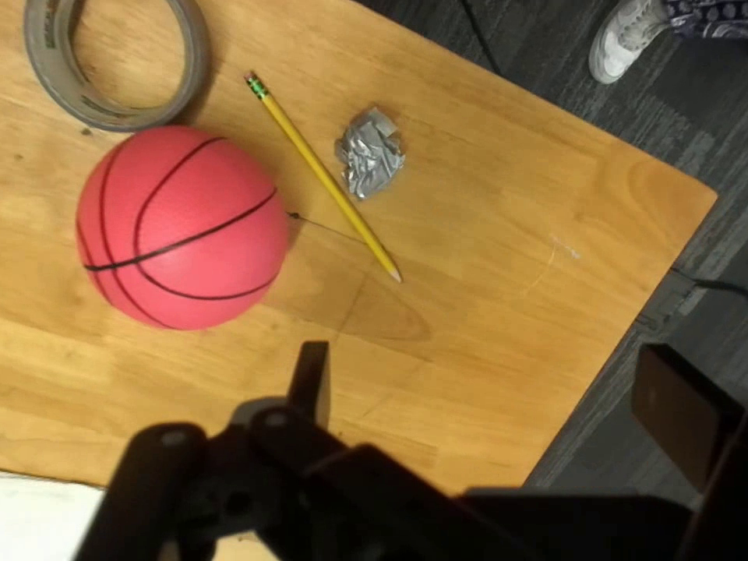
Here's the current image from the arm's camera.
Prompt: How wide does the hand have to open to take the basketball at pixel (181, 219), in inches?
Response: 4.4

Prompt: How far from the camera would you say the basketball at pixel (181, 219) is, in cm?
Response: 29.1

